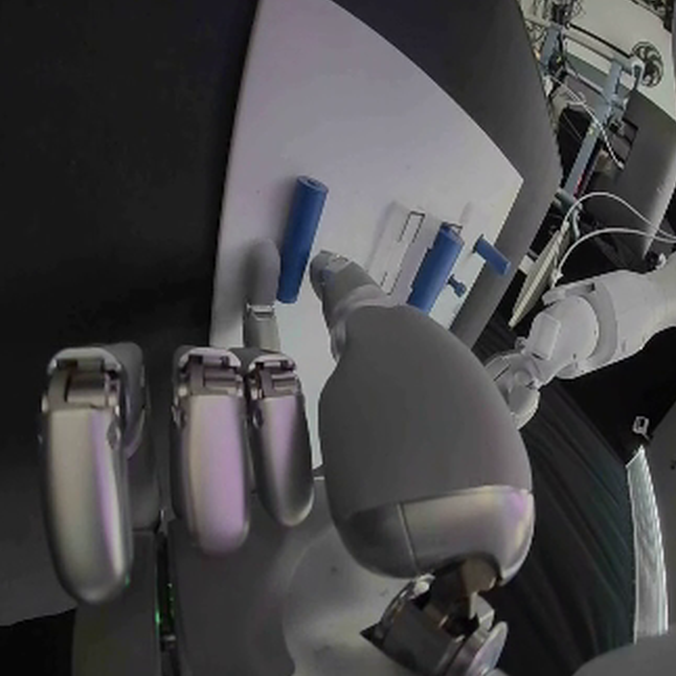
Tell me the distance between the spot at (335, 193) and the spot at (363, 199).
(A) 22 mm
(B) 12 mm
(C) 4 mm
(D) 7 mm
(A) 22 mm
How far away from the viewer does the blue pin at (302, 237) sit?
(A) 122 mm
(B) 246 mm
(A) 122 mm
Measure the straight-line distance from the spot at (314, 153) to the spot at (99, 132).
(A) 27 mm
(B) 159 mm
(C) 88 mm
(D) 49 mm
(C) 88 mm
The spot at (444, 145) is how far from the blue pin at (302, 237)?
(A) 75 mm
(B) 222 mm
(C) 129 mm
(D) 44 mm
(C) 129 mm
